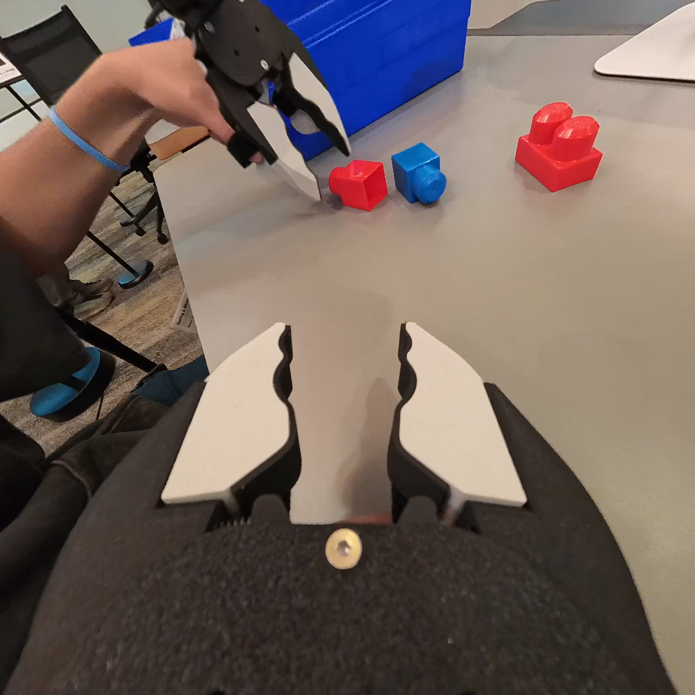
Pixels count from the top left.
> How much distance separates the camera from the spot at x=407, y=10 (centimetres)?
33.6
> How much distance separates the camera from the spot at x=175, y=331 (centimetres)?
147.0
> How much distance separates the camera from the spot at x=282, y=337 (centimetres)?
11.3
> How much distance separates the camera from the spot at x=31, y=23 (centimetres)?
298.6
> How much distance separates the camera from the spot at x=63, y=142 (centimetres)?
26.6
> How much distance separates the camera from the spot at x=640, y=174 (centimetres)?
21.8
